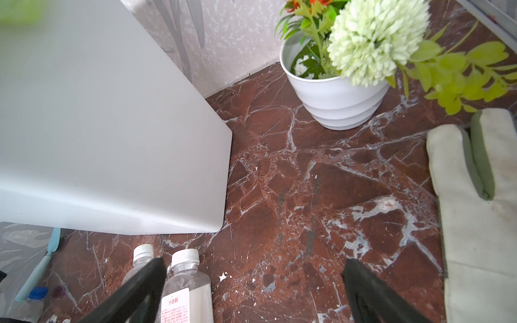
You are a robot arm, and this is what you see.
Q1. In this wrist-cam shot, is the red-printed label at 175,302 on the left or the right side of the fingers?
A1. Left

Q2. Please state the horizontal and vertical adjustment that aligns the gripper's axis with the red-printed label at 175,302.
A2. 9.8 cm to the left / 17.1 cm down

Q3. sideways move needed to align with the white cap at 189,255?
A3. 9.1 cm to the left

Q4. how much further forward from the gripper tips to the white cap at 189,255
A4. Approx. 12.5 cm

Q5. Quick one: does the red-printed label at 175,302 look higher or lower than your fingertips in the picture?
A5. Lower

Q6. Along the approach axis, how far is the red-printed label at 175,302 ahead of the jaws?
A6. Approx. 7.5 cm

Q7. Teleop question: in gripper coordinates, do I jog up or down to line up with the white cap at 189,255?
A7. Down

